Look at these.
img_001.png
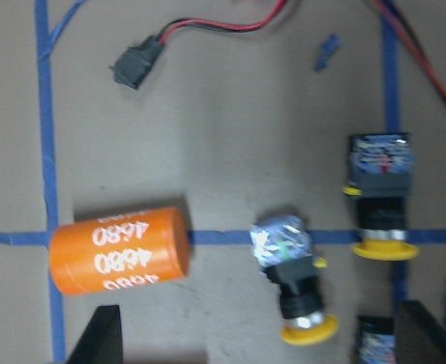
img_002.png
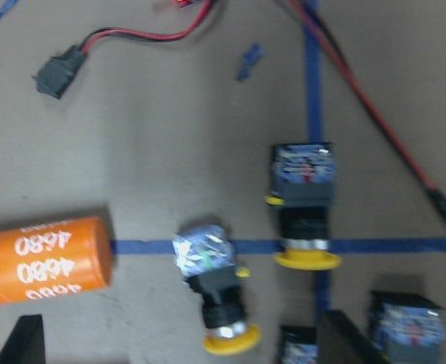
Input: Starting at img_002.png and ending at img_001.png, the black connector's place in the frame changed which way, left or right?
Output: right
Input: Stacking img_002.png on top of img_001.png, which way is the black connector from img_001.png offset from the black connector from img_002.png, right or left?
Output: right
